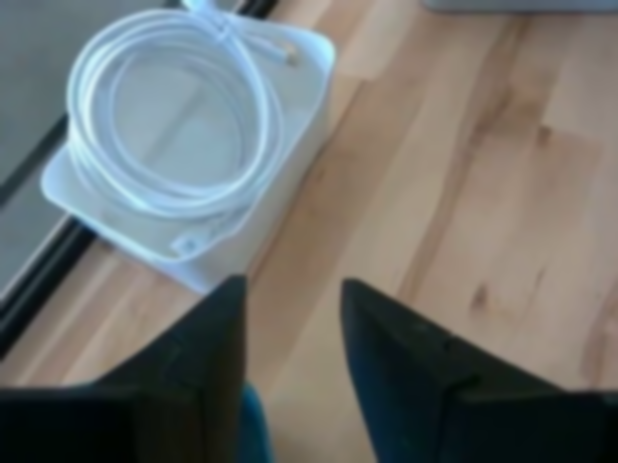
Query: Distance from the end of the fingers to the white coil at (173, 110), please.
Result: 30.7 centimetres
